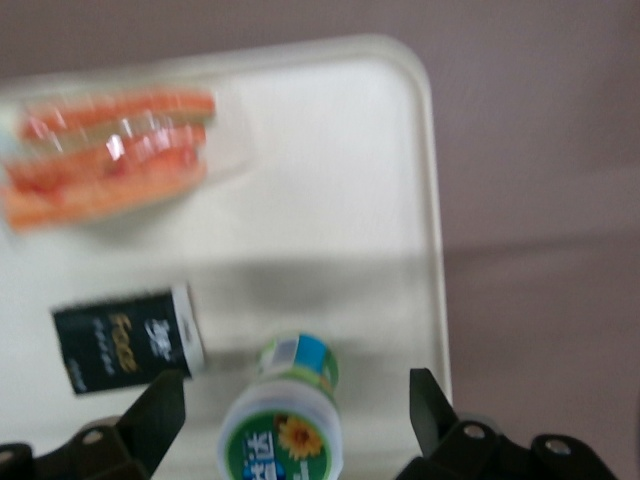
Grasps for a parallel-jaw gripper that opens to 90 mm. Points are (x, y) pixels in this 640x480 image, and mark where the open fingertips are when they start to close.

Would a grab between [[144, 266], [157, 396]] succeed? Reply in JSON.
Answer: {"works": true}

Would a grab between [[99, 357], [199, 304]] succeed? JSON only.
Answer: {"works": false, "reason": "finger_hits_object"}

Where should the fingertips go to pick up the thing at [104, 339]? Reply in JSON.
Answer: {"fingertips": [[113, 279], [162, 379]]}

